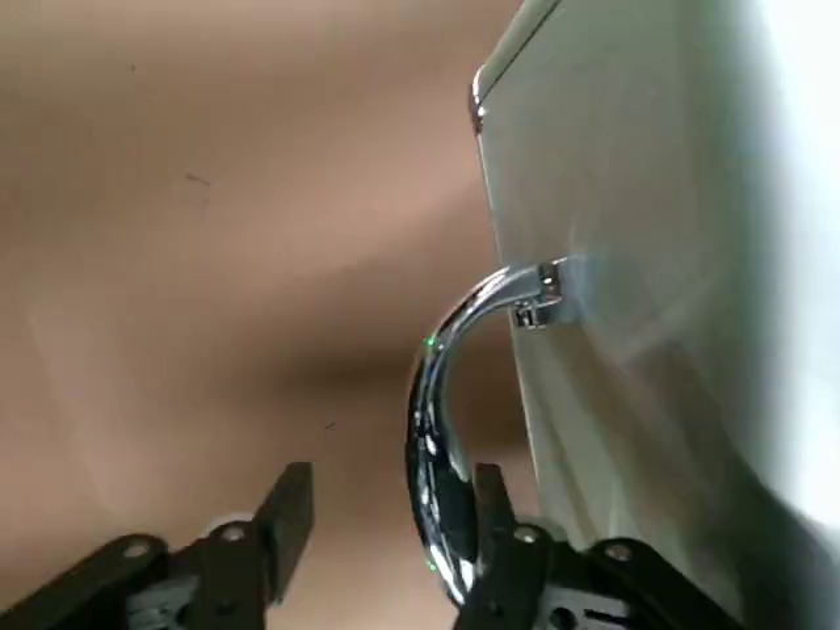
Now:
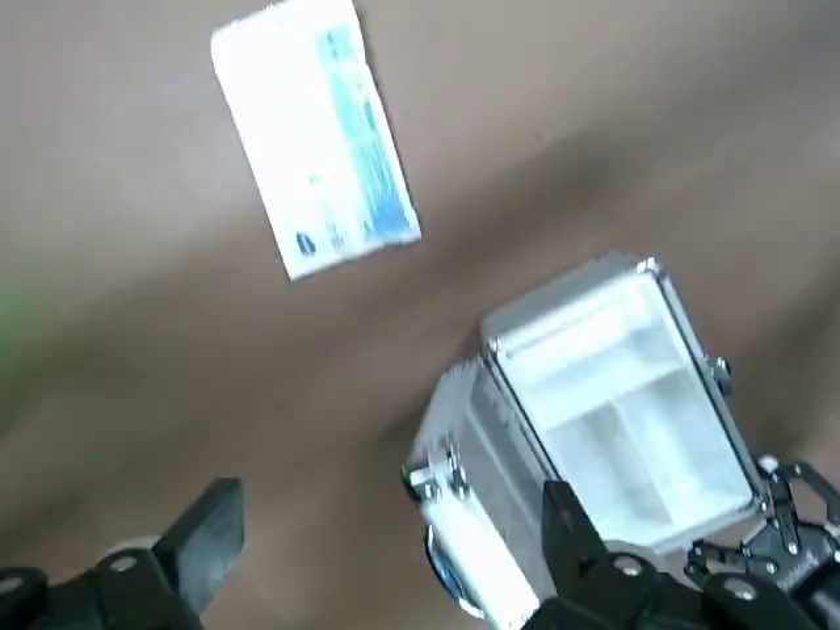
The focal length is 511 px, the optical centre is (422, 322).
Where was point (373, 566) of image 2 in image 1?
[257, 472]
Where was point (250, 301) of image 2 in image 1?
out of view
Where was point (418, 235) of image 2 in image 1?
out of view
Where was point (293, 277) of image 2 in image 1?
out of view
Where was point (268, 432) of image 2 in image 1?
[162, 216]
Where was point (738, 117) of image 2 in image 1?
out of view
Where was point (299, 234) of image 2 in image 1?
out of view
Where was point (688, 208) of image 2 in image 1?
out of view
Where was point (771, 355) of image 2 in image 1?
out of view
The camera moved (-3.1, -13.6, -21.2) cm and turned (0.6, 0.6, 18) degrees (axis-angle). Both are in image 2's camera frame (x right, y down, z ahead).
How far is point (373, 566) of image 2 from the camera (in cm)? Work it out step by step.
Match in image 1: (257, 472)
Lens distortion: small
With the camera's turn undone = (257, 472) rotated by (-0.6, -0.6, -18) degrees = (306, 523)
Parallax in x = 306 - 373 = -67 px
Pixels from centre = 306 - 422 = -116 px
Depth = (focal length · move right - pixels from centre · move ahead) / parallax = (511 · (-3.1) - (-116) · (-21.2)) / (-67) = (-1584.1 - 2459.2) / (-67) = -4043.3 / (-67) = 60.3 cm
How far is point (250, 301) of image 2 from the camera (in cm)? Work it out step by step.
Match in image 1: out of view, so can't triangulate
Depth ≈ 54.6 cm
